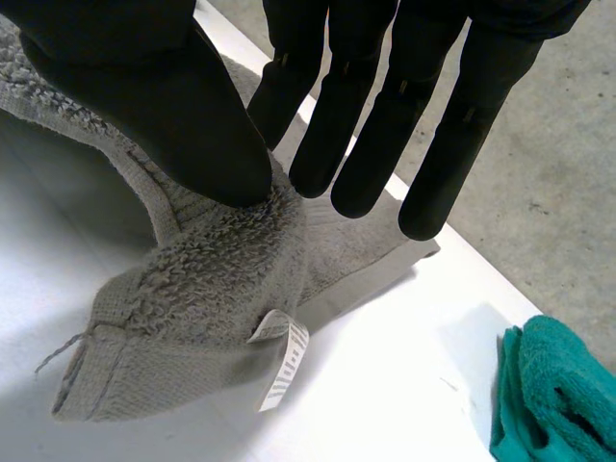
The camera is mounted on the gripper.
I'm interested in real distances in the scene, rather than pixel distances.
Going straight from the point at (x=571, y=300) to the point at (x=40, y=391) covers 66 cm.
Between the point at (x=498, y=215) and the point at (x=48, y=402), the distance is 61 cm.
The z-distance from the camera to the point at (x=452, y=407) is 25 cm.
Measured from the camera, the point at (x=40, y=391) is 12 cm away.
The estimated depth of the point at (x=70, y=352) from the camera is 14 cm.
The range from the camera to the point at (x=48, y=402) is 12 cm.
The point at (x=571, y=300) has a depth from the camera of 56 cm.
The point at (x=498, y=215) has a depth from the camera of 58 cm.
